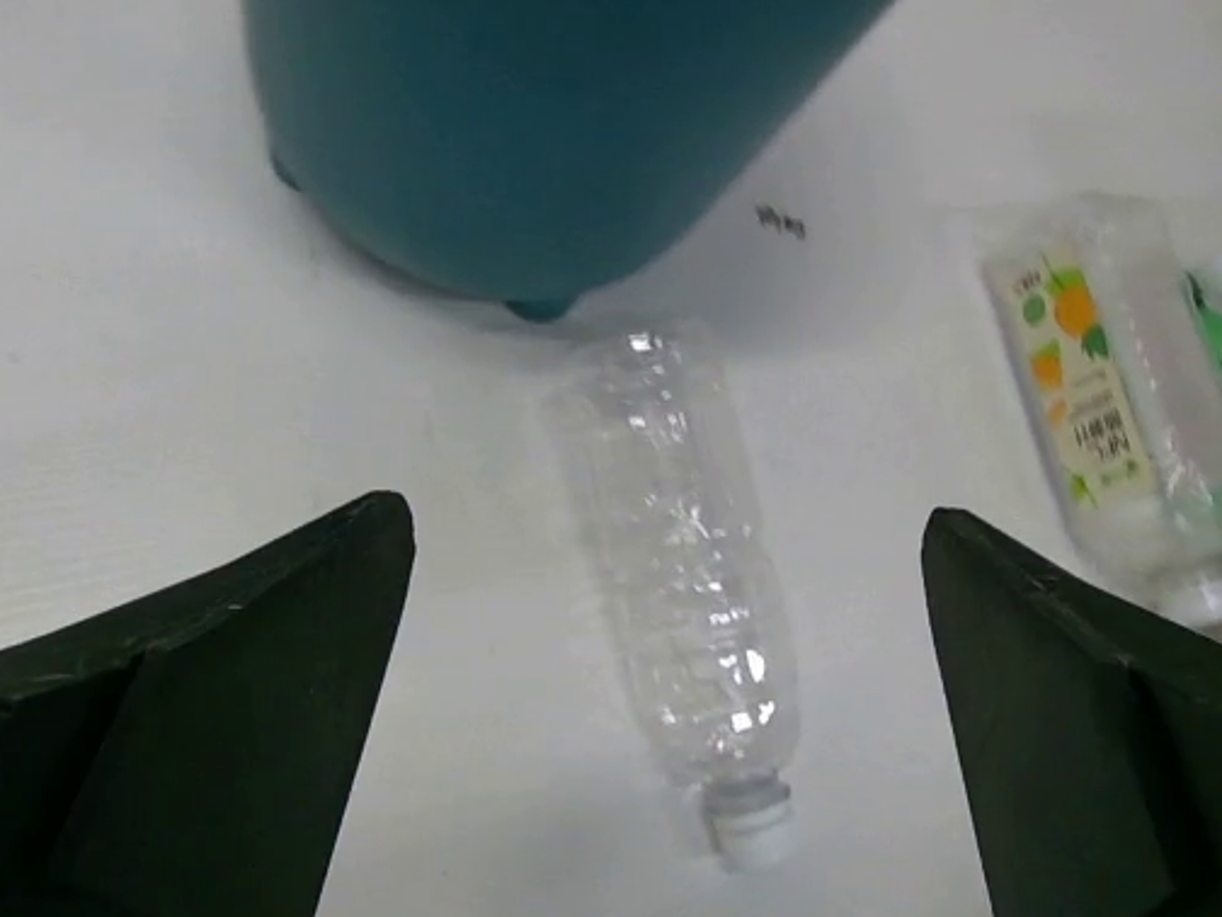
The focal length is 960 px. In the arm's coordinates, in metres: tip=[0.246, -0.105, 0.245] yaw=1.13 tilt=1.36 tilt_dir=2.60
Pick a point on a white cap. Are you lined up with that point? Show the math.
White cap: at (752, 821)
Where the gripper would land if lowered straight down: (420, 716)
Offset right in the picture ≈ 0.129 m
Offset up in the picture ≈ -0.032 m
Picture right, in the arm's axes = (cos(yaw), sin(yaw)) = (cos(1.13), sin(1.13)) = (0.427, 0.904)
Picture up, in the arm's axes = (-sin(yaw), cos(yaw)) = (-0.904, 0.427)
Move = offset right × picture right + offset up × picture up = 0.129 × (0.427, 0.904) + (-0.032) × (-0.904, 0.427) = (0.084, 0.103) m
New position = tip + move = (0.246, -0.105) + (0.084, 0.103) = (0.330, -0.002) m
Distance to move = √(0.084² + 0.103²) = 0.133 m
Lined up (within 0.02 m)? 0.133 ≥ 0.02, so no
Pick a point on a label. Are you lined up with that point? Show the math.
Label: at (1043, 287)
Where the gripper would land if lowered straight down: (420, 716)
Offset right in the picture ≈ 0.292 m
Offset up in the picture ≈ 0.236 m
Picture right, in the arm's axes = (cos(yaw), sin(yaw)) = (cos(1.13), sin(1.13)) = (0.427, 0.904)
Picture up, in the arm's axes = (-sin(yaw), cos(yaw)) = (-0.904, 0.427)
Move = offset right × picture right + offset up × picture up = 0.292 × (0.427, 0.904) + 0.236 × (-0.904, 0.427) = (-0.089, 0.365) m
New position = tip + move = (0.246, -0.105) + (-0.089, 0.365) = (0.157, 0.260) m
Distance to move = √((-0.089)² + 0.365²) = 0.376 m
Lined up (within 0.02 m)? 0.376 ≥ 0.02, so no
